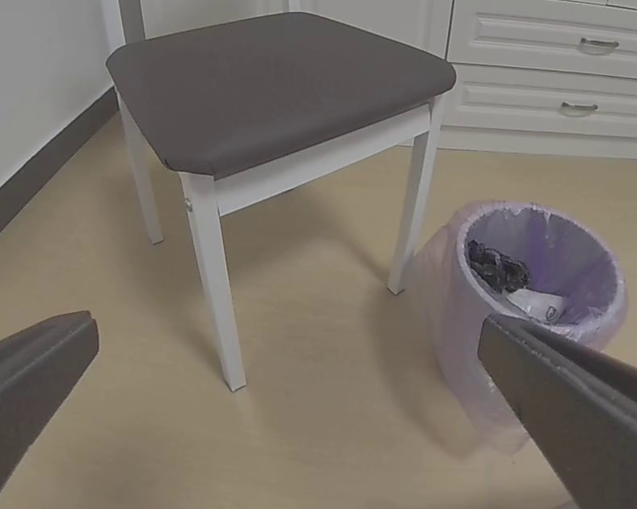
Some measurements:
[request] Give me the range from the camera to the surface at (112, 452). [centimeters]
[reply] About 57.2 cm.
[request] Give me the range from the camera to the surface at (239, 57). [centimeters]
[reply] About 48.2 cm.
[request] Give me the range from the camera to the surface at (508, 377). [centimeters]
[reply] About 9.2 cm.
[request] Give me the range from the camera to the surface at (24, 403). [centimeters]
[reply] About 7.1 cm.
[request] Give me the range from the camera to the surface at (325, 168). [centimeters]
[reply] About 45.4 cm.
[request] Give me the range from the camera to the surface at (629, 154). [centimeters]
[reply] About 109.4 cm.
